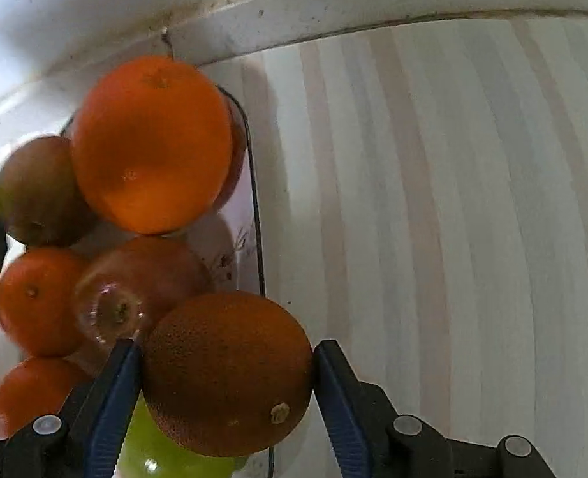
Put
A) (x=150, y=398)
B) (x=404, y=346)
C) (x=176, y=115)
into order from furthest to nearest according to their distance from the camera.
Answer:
1. (x=404, y=346)
2. (x=176, y=115)
3. (x=150, y=398)

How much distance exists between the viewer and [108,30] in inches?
8.28

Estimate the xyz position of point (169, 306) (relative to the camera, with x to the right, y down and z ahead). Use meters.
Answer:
(-0.048, 0.026, 0.147)

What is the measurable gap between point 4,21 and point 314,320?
0.852ft

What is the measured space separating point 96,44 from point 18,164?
0.342 feet

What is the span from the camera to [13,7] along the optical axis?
16.5 centimetres

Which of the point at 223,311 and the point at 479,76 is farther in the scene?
the point at 479,76

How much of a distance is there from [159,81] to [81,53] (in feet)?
0.41

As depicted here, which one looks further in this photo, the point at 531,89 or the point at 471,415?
the point at 531,89

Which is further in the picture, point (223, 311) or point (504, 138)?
point (504, 138)

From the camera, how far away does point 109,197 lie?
15.5 cm

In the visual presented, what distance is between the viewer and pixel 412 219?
0.19 meters

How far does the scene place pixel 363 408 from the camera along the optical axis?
0.265 feet

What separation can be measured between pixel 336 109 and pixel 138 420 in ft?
0.60

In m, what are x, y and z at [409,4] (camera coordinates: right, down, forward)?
(0.076, -0.140, 0.202)

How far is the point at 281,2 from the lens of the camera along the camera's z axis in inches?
7.85

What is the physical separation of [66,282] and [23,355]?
11.5cm

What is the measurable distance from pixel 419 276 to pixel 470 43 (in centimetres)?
14.2

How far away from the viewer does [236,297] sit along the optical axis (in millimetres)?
112

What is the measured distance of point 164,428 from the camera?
0.334ft

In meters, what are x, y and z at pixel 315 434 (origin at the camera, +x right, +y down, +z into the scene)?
(0.013, 0.093, 0.174)

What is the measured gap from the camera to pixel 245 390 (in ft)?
0.31

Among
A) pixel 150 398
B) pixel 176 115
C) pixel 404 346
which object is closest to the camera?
pixel 150 398
